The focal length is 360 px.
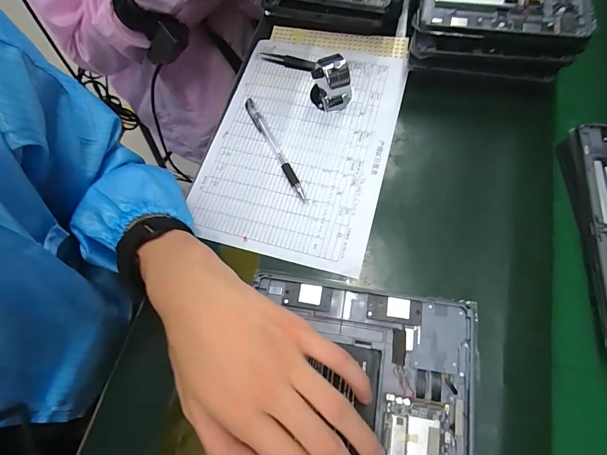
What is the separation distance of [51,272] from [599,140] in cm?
53.6

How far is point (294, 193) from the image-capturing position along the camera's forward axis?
40.3cm

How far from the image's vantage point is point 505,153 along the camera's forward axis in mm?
391

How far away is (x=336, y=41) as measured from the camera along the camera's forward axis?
19.27 inches

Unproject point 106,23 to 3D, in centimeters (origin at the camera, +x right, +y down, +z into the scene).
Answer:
(-25.4, -26.4, 46.2)

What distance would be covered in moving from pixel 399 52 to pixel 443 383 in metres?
0.411

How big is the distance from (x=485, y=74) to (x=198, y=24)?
0.461 m

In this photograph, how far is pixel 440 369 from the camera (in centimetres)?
25.3

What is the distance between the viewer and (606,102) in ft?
1.362

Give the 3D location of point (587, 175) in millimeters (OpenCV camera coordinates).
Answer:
(300, -55, 375)

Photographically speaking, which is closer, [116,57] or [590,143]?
[590,143]

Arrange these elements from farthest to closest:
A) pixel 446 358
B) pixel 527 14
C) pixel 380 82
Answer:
pixel 380 82, pixel 527 14, pixel 446 358

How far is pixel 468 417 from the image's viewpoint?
0.786 ft

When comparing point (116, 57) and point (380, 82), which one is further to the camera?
point (116, 57)

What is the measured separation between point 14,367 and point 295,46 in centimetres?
45.7

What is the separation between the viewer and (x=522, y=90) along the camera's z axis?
0.409 meters

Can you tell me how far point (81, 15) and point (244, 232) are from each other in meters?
0.350

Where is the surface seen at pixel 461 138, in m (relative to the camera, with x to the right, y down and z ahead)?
(0.179, -0.101, 0.403)

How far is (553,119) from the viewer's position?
0.399m

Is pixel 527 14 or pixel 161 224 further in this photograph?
pixel 527 14

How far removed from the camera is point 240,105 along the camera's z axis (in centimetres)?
45.7

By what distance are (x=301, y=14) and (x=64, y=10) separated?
0.300 metres

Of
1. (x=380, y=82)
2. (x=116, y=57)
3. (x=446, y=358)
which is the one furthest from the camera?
(x=116, y=57)
